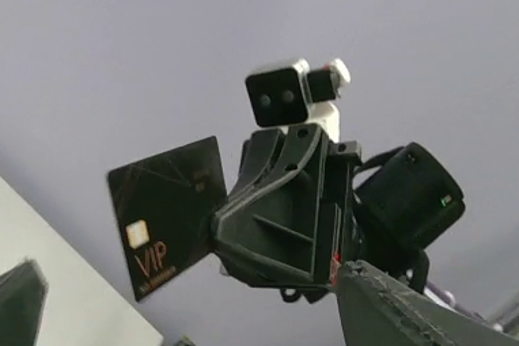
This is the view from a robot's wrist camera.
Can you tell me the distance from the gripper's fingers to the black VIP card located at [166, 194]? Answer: 0.09m
